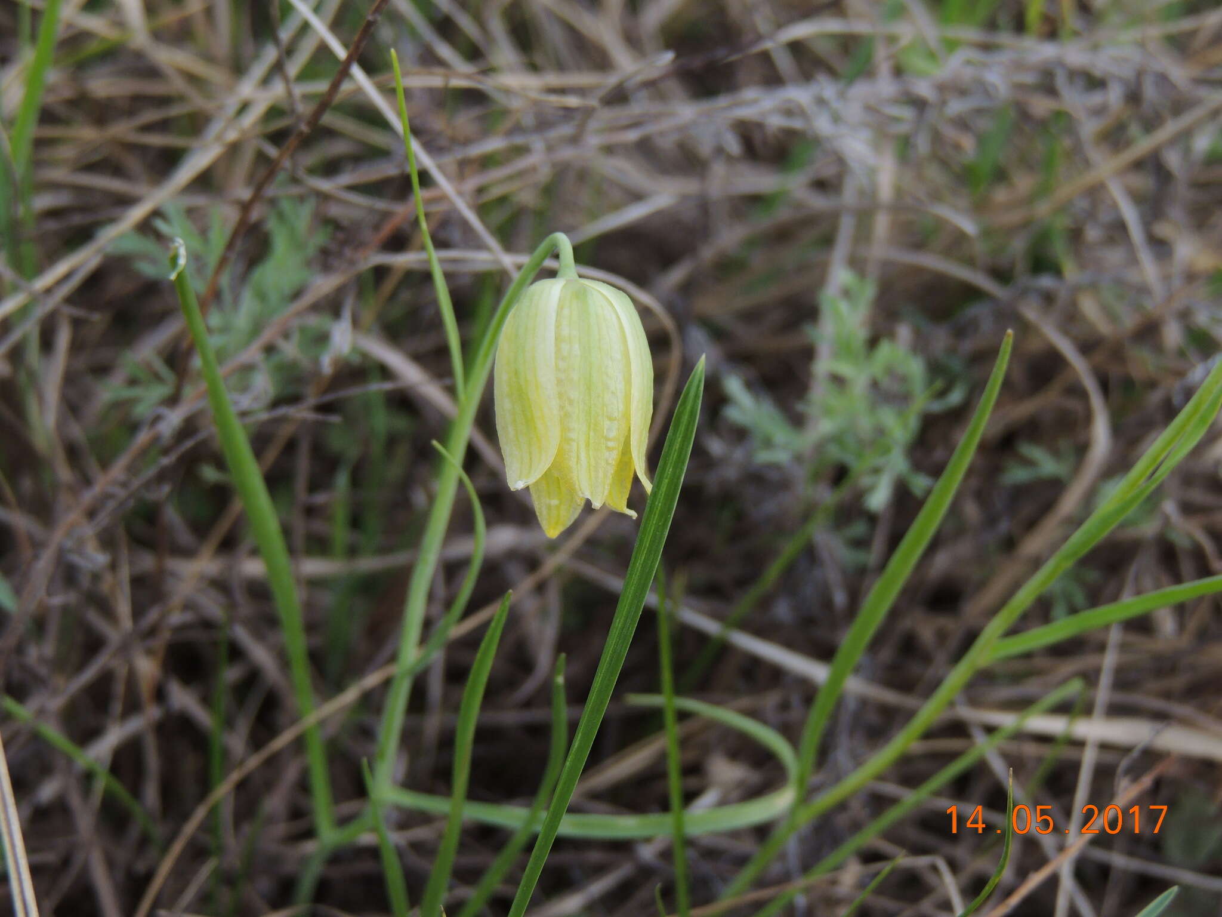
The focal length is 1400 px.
Operator: What's the span of the flower petal at (591, 388) along its longest direction in m? Just the number.
Robot: 0.026
Operator: Planning a pinch grasp on the flower petal at (591, 388): how wide is it in m? Just the number.
Robot: 0.008
Operator: will need to grip the nodding flower head at (573, 399), how wide is it
(in m) Just the number.
Robot: 0.018
Operator: Report the longest visible dimension of the green grass blade at (263, 532). (in m) Just the number.
Robot: 0.074
